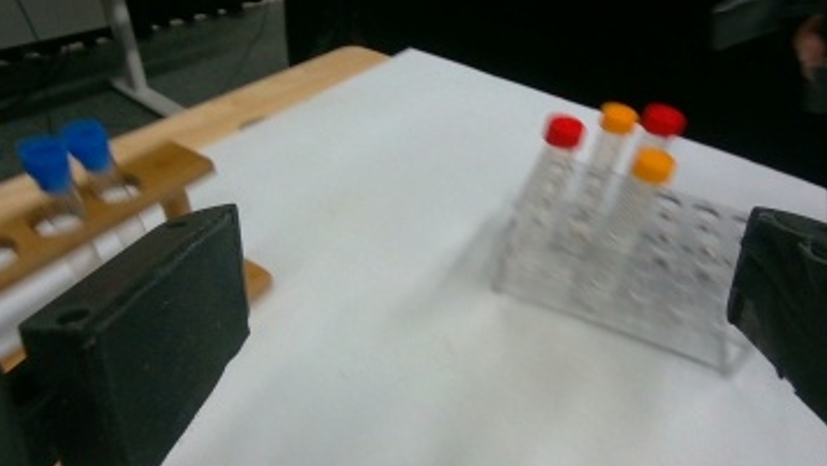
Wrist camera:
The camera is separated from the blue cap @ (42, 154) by 21 cm.
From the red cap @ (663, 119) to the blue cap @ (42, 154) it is 31 cm.
